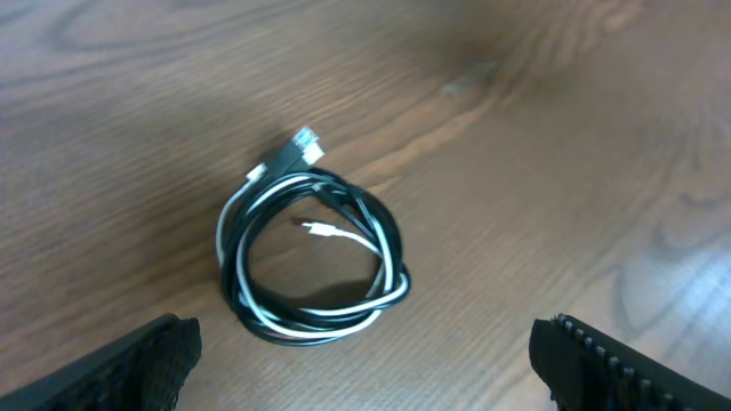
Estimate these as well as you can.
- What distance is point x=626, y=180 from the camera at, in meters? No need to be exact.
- 0.36 meters
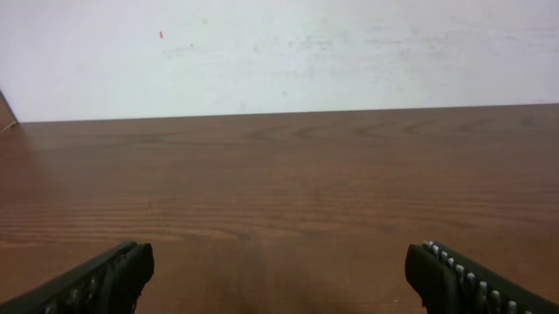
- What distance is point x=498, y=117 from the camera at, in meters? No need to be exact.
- 0.57 meters
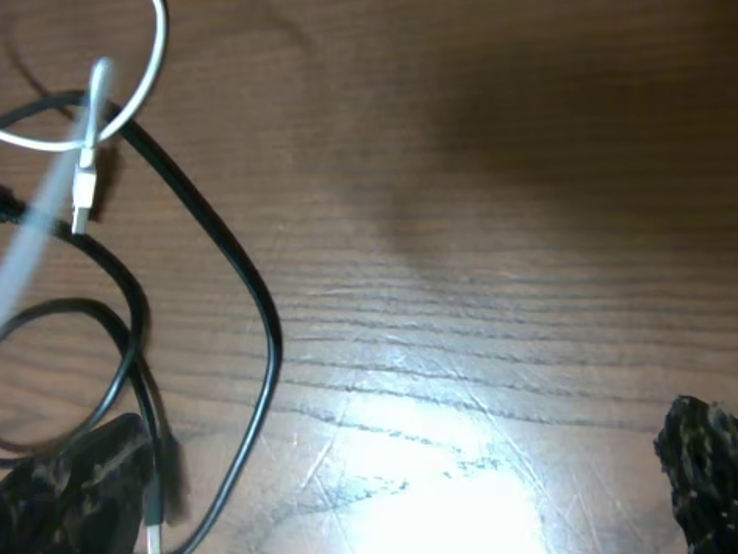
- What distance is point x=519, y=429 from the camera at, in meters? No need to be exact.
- 0.17 meters
